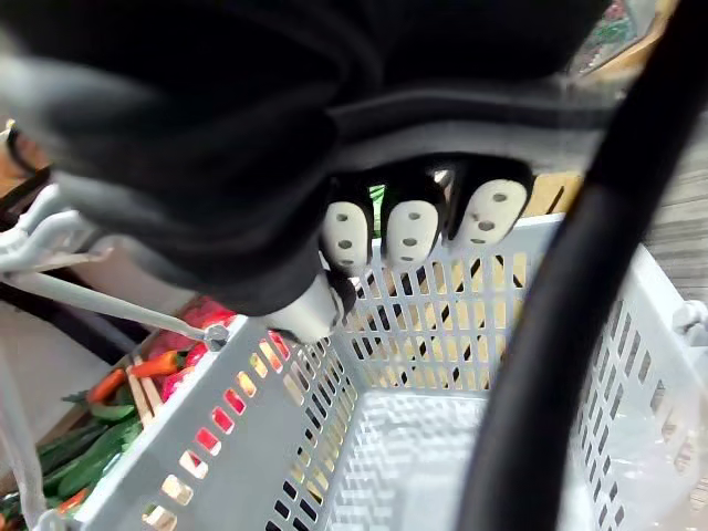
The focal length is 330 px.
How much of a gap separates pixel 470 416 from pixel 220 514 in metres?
0.231

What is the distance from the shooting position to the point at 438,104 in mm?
64

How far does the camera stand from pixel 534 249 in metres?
0.225

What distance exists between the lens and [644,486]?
0.495 ft

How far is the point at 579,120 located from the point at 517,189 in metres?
0.017

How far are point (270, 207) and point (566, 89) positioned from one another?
5.9 cm

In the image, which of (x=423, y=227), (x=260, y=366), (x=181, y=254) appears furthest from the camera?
(x=260, y=366)

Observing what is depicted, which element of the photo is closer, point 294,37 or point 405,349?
point 294,37

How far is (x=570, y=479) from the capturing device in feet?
0.858

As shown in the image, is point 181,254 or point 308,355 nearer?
point 181,254

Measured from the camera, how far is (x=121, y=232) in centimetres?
6.1

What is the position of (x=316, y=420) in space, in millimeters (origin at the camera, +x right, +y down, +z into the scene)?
(-26, 134, 315)

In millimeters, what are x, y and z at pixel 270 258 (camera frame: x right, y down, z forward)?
(-16, -4, 71)

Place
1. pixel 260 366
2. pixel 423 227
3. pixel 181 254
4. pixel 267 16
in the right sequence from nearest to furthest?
pixel 267 16
pixel 181 254
pixel 423 227
pixel 260 366

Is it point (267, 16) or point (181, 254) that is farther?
point (181, 254)

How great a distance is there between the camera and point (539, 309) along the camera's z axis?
62mm

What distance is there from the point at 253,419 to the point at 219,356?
0.186ft

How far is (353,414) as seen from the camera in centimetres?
36.2

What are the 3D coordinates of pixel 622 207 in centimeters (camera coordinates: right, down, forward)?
(4.8, -1.2, 5.7)

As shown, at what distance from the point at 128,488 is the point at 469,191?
0.614ft

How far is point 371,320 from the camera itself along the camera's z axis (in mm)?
348

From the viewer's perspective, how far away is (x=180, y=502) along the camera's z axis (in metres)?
0.177
